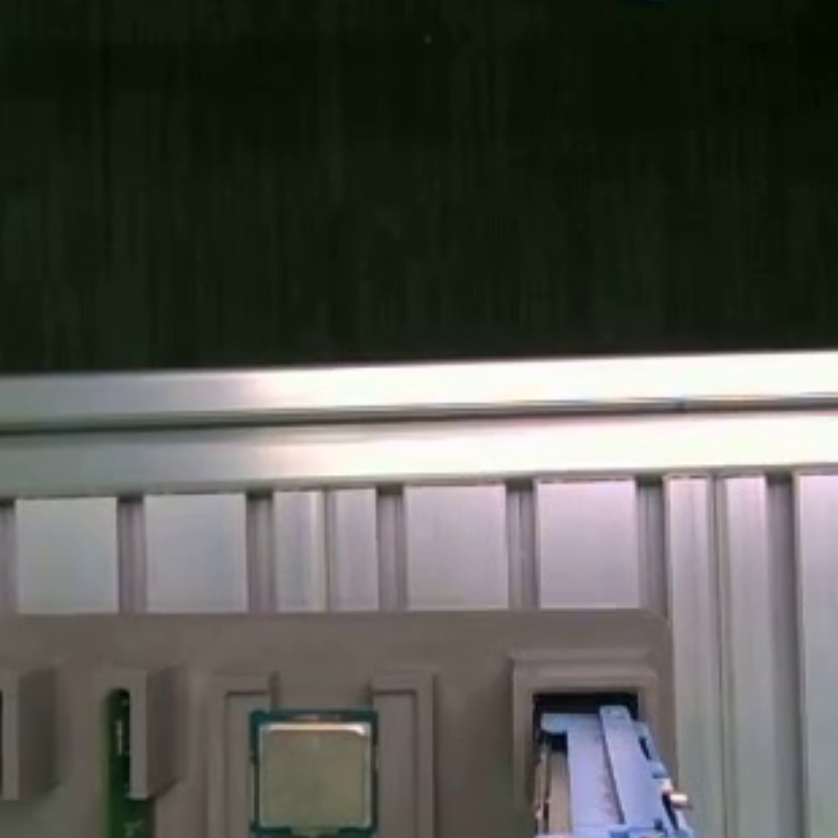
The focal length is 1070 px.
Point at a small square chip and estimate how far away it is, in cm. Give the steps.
Location: (314, 755)
Edge pixels: (252, 775), (374, 775)
Span in the image = 374 − 252 = 122 px
True span ≈ 3.5 cm
Distance = focal length × true span ÷ span in the image = 1070 × 3.5 ÷ 122 = 30.7 cm
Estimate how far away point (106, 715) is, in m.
0.289
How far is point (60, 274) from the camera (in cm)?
113.2
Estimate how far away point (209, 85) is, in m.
1.138
